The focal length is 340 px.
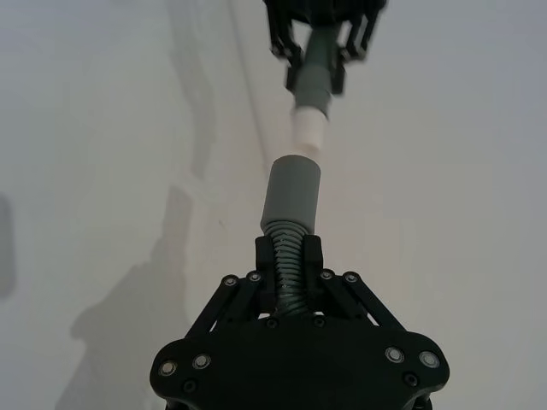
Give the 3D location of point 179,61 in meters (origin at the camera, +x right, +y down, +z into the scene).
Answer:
(-0.094, -0.141, 0.330)

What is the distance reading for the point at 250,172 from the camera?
1.285ft

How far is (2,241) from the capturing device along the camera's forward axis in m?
0.158

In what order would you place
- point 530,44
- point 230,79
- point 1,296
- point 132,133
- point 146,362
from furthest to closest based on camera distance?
point 530,44, point 230,79, point 132,133, point 146,362, point 1,296

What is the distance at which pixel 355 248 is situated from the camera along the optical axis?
1.519 feet

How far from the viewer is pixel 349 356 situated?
101mm

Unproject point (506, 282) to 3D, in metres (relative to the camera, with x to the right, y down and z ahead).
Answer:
(0.303, 0.102, 0.435)

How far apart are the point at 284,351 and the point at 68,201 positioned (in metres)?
0.156

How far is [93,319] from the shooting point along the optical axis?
0.183 m

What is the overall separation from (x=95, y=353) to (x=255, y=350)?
12.1 centimetres

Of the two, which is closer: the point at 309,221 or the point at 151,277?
the point at 309,221

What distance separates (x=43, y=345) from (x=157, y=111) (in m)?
0.189

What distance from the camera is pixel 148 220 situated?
0.235m

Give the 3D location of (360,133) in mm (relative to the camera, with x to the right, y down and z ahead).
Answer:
(125, -105, 492)

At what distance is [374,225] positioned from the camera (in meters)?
0.469

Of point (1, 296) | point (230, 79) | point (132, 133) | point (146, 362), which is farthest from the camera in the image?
point (230, 79)

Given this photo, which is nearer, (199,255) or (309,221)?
(309,221)

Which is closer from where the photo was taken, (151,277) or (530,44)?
(151,277)

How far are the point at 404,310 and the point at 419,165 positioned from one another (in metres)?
0.202

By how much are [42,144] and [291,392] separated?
187 mm

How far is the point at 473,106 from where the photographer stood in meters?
0.494

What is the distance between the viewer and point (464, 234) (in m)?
0.449

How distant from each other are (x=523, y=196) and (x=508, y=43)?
24.1cm
